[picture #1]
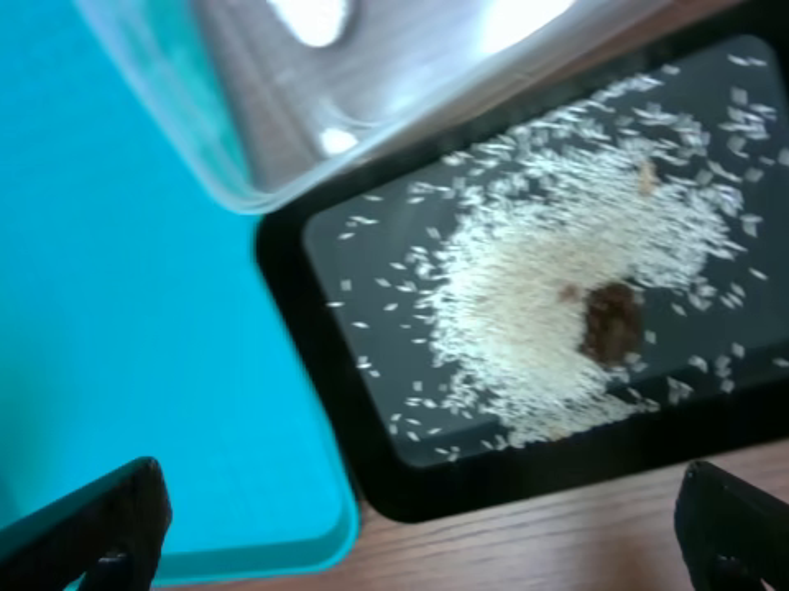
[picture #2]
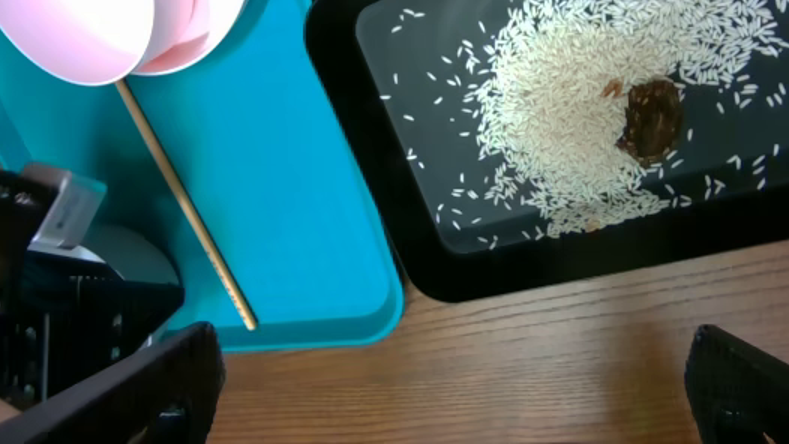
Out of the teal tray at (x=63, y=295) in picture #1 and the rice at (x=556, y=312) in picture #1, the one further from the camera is the teal tray.
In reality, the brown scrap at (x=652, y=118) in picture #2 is three centimetres wide.
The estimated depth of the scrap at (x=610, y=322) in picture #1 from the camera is twenty-six centimetres.
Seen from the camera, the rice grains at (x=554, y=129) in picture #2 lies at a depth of twenty-eight centimetres.
